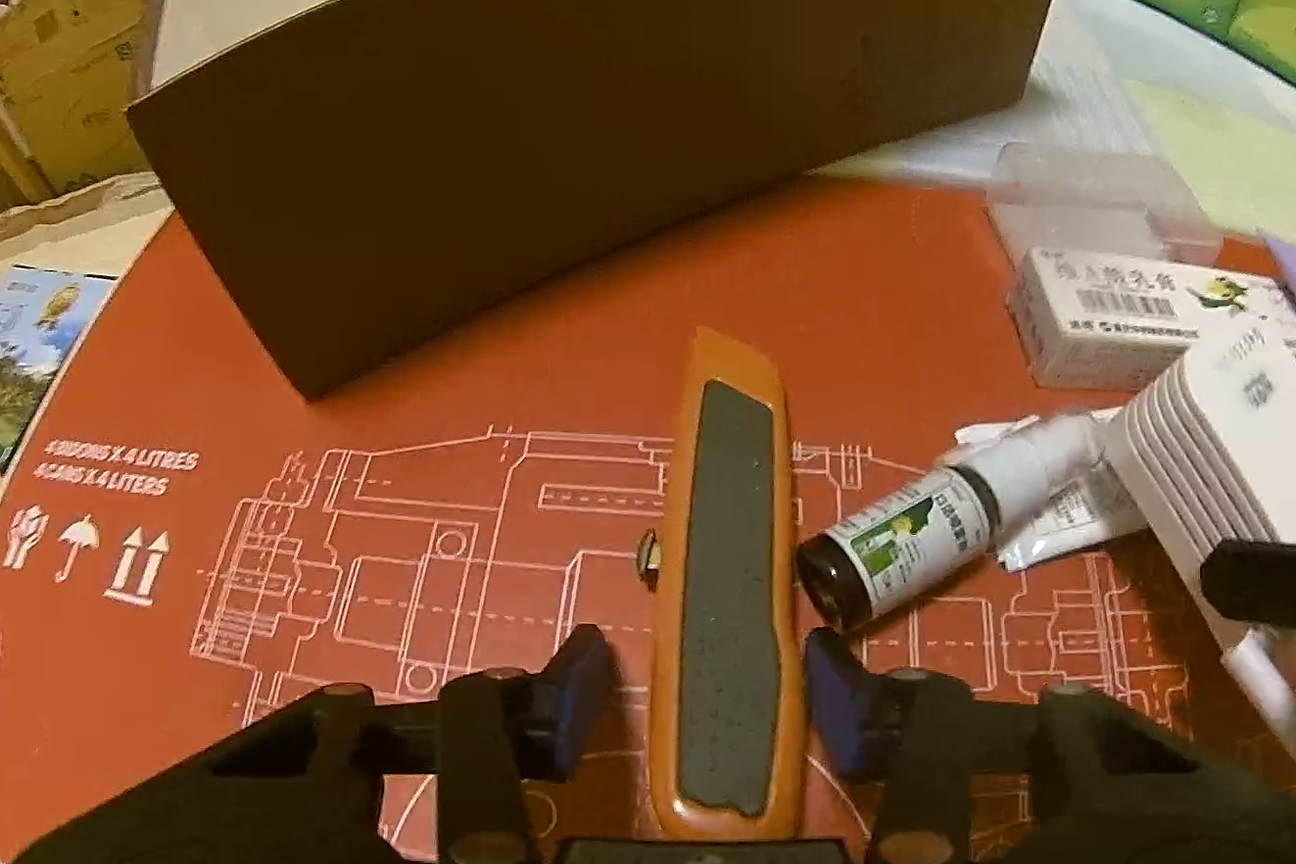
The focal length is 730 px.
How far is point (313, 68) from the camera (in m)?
0.132
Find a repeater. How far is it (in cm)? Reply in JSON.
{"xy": [1239, 452], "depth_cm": 12.7}
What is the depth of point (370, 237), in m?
0.179
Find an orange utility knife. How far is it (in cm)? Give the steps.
Position in the image: (725, 589)
Endpoints: (657, 582), (794, 587)
Span in the image = sqrt((794 - 657)^2 + (587 - 582)^2) = 137 px
True span ≈ 3.1 cm
Distance from the camera = focal length * true span / span in the image = 730 * 3.1 / 137 = 16.5 cm
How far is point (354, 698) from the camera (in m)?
0.089
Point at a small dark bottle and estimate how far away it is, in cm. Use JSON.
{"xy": [906, 545], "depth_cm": 15.8}
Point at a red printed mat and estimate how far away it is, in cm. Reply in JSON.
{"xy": [430, 393], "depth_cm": 21.2}
